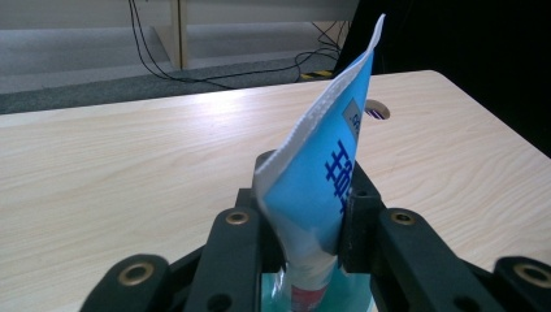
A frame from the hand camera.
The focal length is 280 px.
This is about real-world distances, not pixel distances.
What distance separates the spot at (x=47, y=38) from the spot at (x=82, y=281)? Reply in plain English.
The distance from the spot at (x=47, y=38) to the spot at (x=82, y=281) is 163.0 cm.
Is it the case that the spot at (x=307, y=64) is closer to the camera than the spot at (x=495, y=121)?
no
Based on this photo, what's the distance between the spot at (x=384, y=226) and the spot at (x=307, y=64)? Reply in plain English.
Taking depth into account, the spot at (x=384, y=226) and the spot at (x=307, y=64) are 183.1 cm apart.
